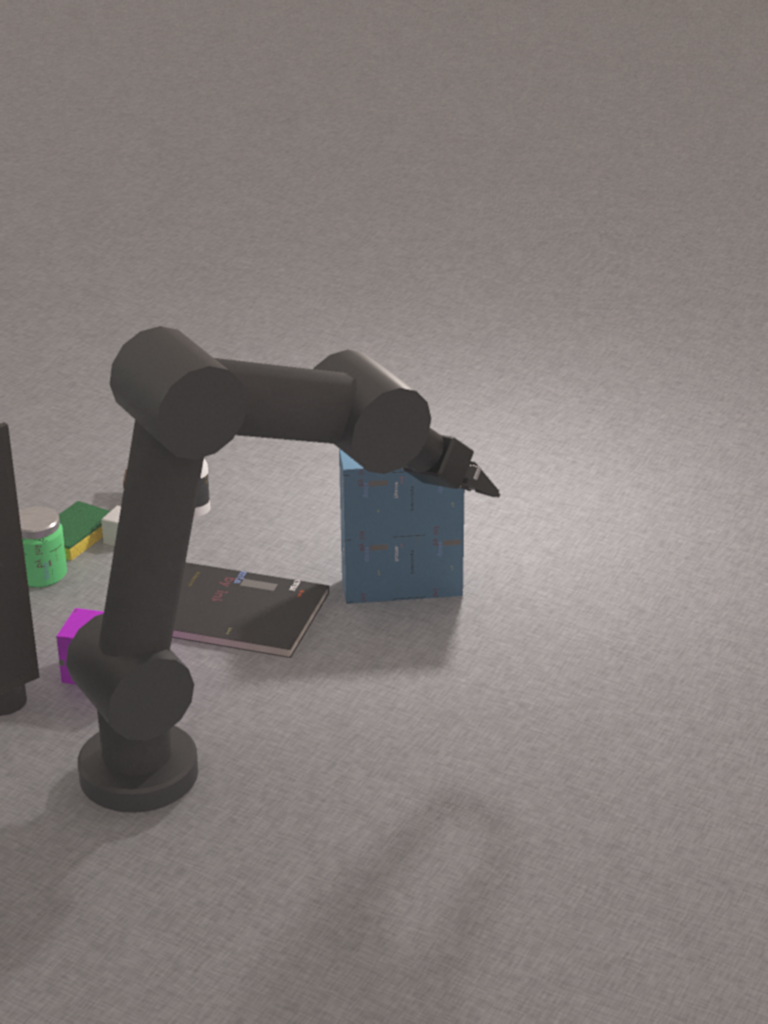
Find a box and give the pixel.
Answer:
(399, 536)

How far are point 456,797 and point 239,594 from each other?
1.658 ft

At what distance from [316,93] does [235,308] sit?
47.07 inches

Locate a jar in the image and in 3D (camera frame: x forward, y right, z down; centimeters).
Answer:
[43, 546], at (260.6, -46.7, 4.7)

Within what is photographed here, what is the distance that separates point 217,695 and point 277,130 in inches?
83.05

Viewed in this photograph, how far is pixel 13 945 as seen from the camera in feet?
6.70

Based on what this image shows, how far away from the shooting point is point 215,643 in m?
2.52

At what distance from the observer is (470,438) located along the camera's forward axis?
3.00 metres

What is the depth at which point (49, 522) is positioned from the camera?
8.567ft

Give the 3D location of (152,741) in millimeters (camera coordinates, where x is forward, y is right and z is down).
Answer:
(2218, -270, 268)

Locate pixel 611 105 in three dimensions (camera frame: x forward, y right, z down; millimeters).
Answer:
(4360, 522, -932)

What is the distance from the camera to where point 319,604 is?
2594 millimetres

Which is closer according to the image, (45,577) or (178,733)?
(178,733)

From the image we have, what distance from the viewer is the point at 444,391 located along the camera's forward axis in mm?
3143

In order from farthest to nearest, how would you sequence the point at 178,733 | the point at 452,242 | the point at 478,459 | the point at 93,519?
the point at 452,242, the point at 478,459, the point at 93,519, the point at 178,733

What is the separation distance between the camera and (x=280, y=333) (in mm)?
3338

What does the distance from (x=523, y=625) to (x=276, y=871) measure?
1.888ft

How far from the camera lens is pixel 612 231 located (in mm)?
3721
